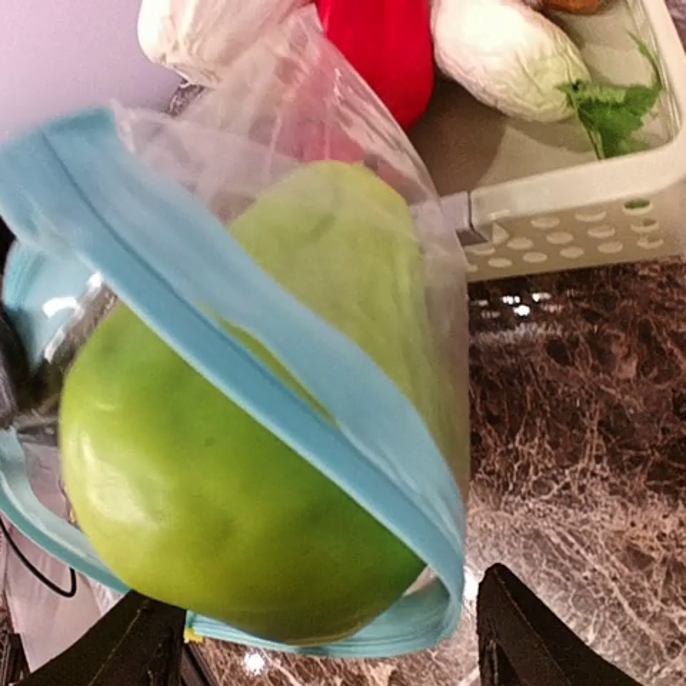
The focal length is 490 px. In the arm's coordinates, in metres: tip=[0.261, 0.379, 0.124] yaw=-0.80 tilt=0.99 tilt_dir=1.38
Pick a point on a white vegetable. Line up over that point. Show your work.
White vegetable: at (500, 49)
Going straight down, the gripper lands at: (518, 539)
Gap right in the image ≈ 0.043 m, ignoring height (the point only appears left of the landing spot because of the viewpoint)
Gap up in the image ≈ 0.182 m
Image right, in the arm's axes = (cos(yaw), sin(yaw)) = (cos(-0.80), sin(-0.80)) = (0.697, -0.717)
Image up, in the arm's axes = (-sin(yaw), cos(yaw)) = (0.717, 0.697)
Move = gap right × image right + gap up × image up = 0.043 × (0.697, -0.717) + 0.182 × (0.717, 0.697) = (0.160, 0.096) m
Goal = tip + move = (0.261, 0.379) + (0.160, 0.096) = (0.421, 0.475) m
Distance to move = √(0.160² + 0.096²) = 0.187 m
Already lined up (within 0.02 m)? 0.187 ≥ 0.02, so no
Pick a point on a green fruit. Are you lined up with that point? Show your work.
Green fruit: at (195, 503)
Going straight down, the gripper lands at: (518, 539)
Gap right in the image ≈ 0.016 m, ignoring height (the point only appears left of the landing spot because of the viewpoint)
Gap up in the image ≈ 0.019 m
Image right, in the arm's axes = (cos(yaw), sin(yaw)) = (cos(-0.80), sin(-0.80)) = (0.697, -0.717)
Image up, in the arm's axes = (-sin(yaw), cos(yaw)) = (0.717, 0.697)
Move = gap right × image right + gap up × image up = 0.016 × (0.697, -0.717) + 0.019 × (0.717, 0.697) = (0.025, 0.002) m
Goal = tip + move = (0.261, 0.379) + (0.025, 0.002) = (0.286, 0.381) m
Distance to move = √(0.025² + 0.002²) = 0.025 m
Lined up (within 0.02 m)? 0.025 ≥ 0.02, so no
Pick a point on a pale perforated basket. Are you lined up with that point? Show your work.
Pale perforated basket: at (535, 206)
Going straight down, the gripper lands at: (518, 539)
Gap right in the image ≈ 0.045 m
Gap up in the image ≈ 0.086 m
Image right, in the arm's axes = (cos(yaw), sin(yaw)) = (cos(-0.80), sin(-0.80)) = (0.697, -0.717)
Image up, in the arm's axes = (-sin(yaw), cos(yaw)) = (0.717, 0.697)
Move = gap right × image right + gap up × image up = 0.045 × (0.697, -0.717) + 0.086 × (0.717, 0.697) = (0.093, 0.028) m
Goal = tip + move = (0.261, 0.379) + (0.093, 0.028) = (0.354, 0.407) m
Distance to move = √(0.093² + 0.028²) = 0.097 m
Lined up (within 0.02 m)? 0.097 ≥ 0.02, so no
